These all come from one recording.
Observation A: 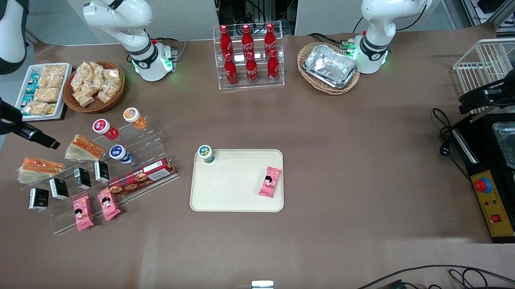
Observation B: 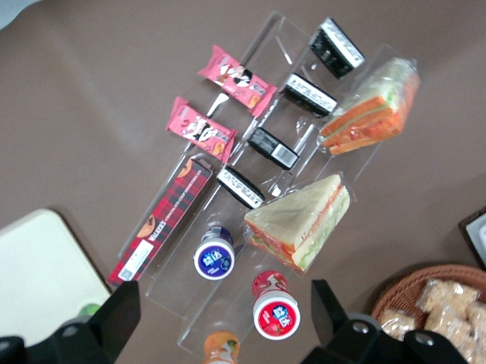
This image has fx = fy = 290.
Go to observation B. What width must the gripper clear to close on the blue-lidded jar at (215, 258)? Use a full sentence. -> The real width of the blue-lidded jar at (215, 258) is roughly 53 mm.
